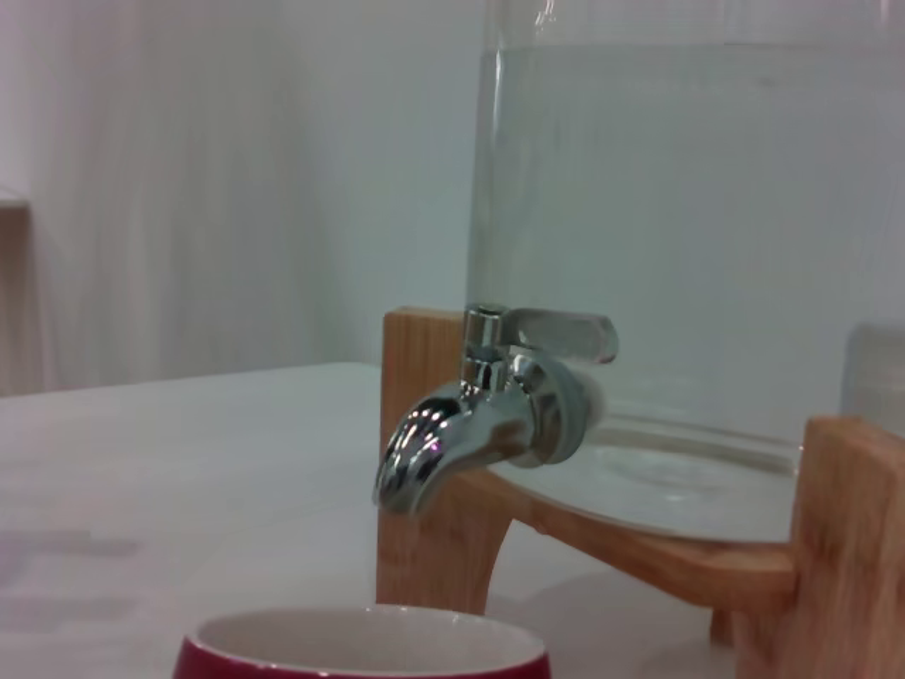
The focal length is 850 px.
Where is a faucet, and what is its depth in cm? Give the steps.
Location: (474, 425)
Opposite edges: (445, 385), (568, 457)
Size in the image = sqrt((568 - 445)**2 + (457 - 385)**2) = 143 px
Physical size ~ 4.2 cm
Depth = focal length * physical size / size in the image = 850 * 4.2 / 143 = 25.0 cm
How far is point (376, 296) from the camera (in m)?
0.773
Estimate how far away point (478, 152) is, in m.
0.270
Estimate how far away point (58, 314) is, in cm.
169.8
